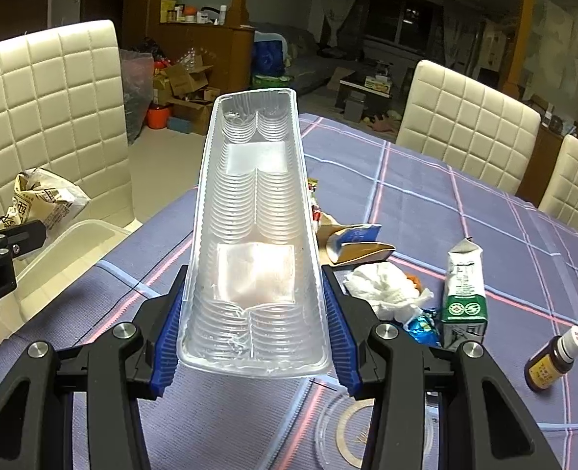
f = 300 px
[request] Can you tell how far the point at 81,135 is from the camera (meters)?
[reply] 0.468
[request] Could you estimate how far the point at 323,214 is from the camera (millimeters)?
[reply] 299
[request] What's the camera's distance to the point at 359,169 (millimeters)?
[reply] 478
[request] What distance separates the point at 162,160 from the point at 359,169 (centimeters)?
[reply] 172.0
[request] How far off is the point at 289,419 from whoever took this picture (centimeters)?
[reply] 17.9
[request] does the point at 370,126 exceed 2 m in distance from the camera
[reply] yes
